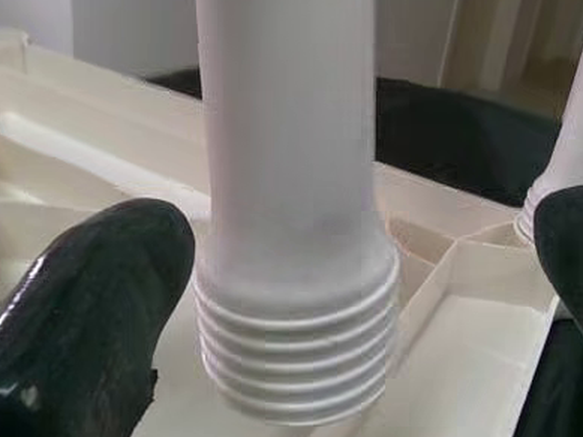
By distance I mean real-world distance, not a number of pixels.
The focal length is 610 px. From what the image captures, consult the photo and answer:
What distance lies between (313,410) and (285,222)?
1.31 inches

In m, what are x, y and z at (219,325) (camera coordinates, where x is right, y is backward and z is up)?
(-0.012, -0.107, -0.018)

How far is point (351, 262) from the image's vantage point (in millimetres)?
106

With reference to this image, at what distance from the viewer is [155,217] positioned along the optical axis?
91 millimetres

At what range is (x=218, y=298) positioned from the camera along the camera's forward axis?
4.17 inches

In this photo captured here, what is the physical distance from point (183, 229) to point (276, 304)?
0.068ft

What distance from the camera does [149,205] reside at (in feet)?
0.308

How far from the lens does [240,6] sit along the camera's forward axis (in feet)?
0.292

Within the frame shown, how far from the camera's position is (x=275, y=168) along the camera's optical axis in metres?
0.098

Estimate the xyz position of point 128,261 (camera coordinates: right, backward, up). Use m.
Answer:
(-0.020, -0.078, -0.005)

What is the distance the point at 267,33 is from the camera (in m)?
0.090

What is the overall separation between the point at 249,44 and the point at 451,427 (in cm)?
15.0

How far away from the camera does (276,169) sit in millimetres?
98

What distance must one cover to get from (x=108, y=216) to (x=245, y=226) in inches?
0.93

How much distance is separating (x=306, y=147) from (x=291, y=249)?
18 millimetres

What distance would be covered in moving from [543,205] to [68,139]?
0.309 meters

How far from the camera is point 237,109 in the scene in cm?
9.7

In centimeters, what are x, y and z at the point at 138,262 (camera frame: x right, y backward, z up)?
(-1.9, -7.9, -0.5)
